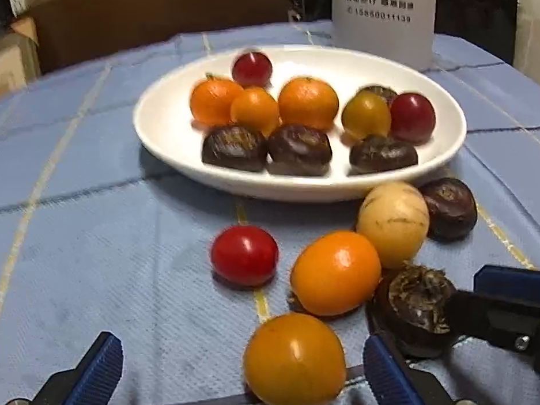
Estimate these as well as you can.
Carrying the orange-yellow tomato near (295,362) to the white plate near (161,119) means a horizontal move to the left in the frame.
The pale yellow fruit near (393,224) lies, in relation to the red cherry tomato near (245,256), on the right side of it in the image.
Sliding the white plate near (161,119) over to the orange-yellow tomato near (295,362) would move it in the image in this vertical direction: down.
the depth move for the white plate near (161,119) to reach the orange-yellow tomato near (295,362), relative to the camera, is closer
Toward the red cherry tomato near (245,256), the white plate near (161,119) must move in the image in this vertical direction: down.
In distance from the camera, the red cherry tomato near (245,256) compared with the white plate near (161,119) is closer.
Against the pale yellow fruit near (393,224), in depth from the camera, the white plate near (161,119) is farther.
